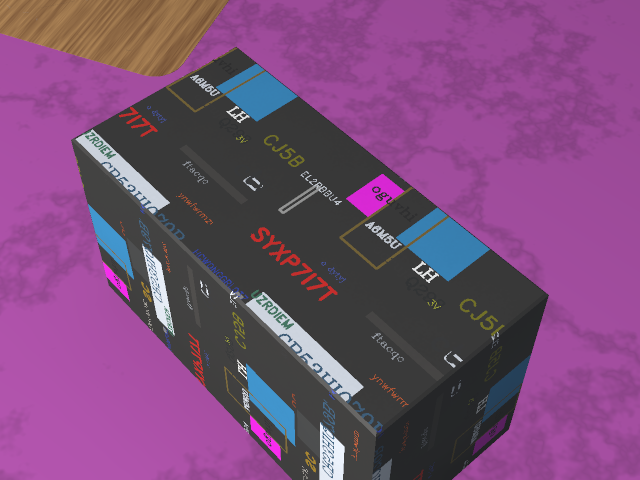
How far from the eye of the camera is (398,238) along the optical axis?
27.3 cm

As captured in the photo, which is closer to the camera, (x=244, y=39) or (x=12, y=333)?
(x=12, y=333)

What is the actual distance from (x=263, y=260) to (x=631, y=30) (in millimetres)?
238

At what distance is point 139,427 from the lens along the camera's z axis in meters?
0.319

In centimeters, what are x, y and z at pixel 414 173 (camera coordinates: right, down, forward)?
(3.5, -2.4, 38.4)

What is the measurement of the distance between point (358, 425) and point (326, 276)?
0.136ft

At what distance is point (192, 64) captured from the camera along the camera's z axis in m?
0.421

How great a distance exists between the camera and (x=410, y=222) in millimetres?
277

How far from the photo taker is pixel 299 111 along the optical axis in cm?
30.3

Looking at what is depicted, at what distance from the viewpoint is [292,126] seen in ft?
0.981

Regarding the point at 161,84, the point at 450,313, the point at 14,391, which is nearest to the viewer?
the point at 450,313

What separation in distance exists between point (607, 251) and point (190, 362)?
0.148 meters

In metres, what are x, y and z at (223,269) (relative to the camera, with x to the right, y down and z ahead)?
(-0.025, 0.008, 0.267)

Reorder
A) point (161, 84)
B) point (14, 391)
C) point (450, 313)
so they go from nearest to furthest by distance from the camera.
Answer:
point (450, 313)
point (14, 391)
point (161, 84)

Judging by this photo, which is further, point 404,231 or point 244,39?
point 244,39

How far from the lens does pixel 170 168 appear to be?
0.289 metres

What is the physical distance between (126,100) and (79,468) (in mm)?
156

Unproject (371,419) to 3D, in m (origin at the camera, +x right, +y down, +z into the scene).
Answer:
(0.012, 0.041, 0.240)

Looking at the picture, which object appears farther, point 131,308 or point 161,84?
point 161,84

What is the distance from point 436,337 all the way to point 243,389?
0.224ft

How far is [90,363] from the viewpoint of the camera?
1.092 ft

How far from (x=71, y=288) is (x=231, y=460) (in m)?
0.085

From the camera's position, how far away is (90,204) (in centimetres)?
31.6
